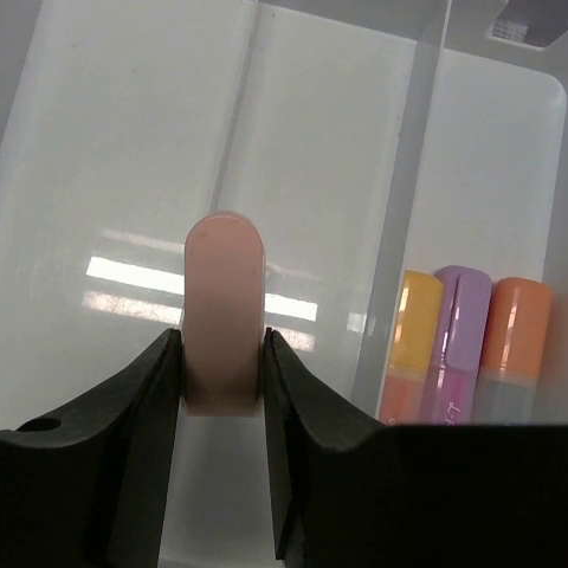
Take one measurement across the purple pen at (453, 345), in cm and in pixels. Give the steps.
Actual span ≈ 2.1 cm
Opposite edges: (434, 343), (481, 348)
Apparent span = √((481 - 434)² + (348 - 343)²) = 47 px
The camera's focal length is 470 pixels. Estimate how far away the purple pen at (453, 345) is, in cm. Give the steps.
Distance = focal length · actual span / apparent span = 470 · 2.1 / 47 = 21.0 cm
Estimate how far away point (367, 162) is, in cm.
21.8
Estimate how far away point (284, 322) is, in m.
0.208
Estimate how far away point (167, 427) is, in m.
0.110
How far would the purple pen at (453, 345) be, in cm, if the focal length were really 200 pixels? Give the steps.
Distance = focal length · actual span / apparent span = 200 · 2.1 / 47 = 8.9 cm
